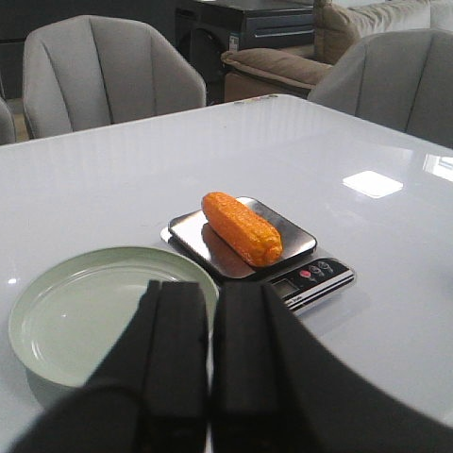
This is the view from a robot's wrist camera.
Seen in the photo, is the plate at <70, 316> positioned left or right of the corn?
Left.
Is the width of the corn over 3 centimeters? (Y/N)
Y.
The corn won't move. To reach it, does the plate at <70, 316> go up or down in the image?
Up.
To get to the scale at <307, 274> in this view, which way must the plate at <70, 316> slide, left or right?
Right.
